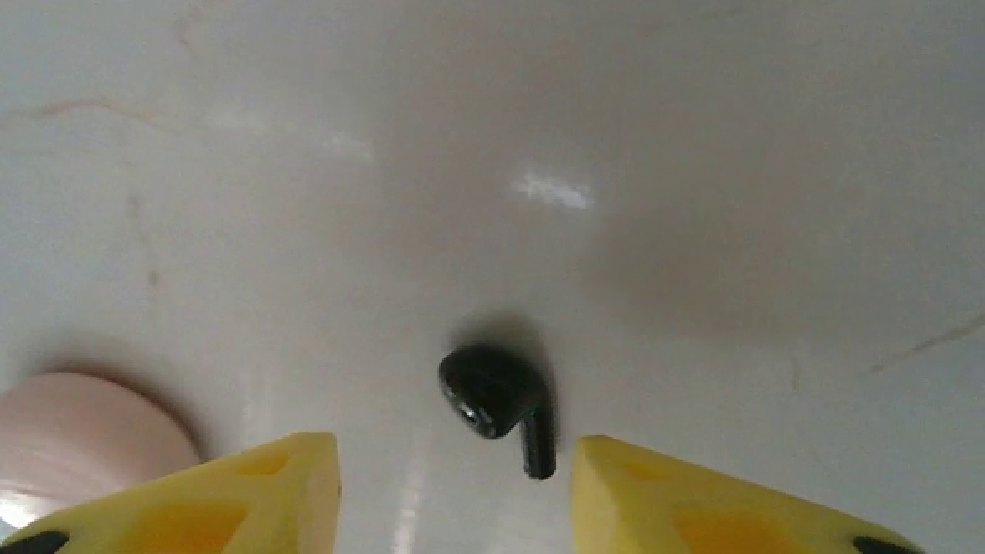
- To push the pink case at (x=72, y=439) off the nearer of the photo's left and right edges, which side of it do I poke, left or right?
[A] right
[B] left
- A
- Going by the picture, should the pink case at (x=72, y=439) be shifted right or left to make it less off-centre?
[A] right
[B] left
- A
